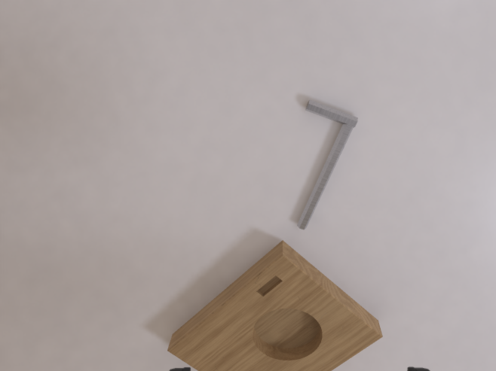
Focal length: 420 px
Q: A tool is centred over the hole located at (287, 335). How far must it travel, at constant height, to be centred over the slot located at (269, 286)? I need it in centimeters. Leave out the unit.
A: 4
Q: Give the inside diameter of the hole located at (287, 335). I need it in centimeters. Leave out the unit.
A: 4
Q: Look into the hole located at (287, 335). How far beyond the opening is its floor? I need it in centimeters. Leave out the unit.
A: 1
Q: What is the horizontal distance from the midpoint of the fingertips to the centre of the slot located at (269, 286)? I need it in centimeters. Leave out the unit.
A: 6
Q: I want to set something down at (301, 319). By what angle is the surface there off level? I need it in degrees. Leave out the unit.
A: 0
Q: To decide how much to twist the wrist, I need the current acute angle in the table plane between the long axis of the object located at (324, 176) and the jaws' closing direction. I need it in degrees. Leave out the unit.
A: 70
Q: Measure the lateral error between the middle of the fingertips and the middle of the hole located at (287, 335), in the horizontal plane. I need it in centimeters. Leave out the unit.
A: 10
